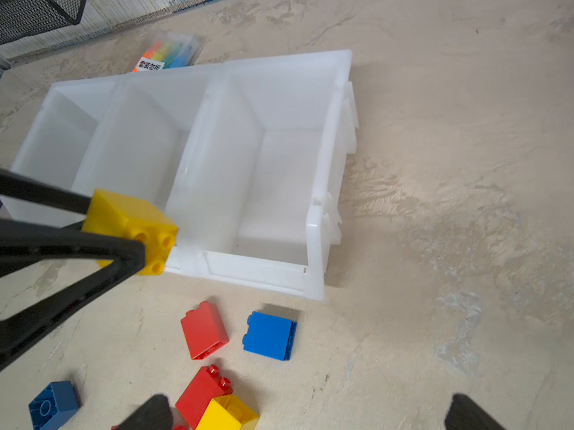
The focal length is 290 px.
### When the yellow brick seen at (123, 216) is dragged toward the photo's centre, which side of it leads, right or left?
right

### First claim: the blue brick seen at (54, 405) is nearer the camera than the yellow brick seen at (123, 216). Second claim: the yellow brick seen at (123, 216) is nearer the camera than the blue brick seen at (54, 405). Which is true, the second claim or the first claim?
the second claim

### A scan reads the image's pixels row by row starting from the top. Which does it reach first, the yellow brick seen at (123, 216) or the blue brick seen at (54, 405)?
the yellow brick

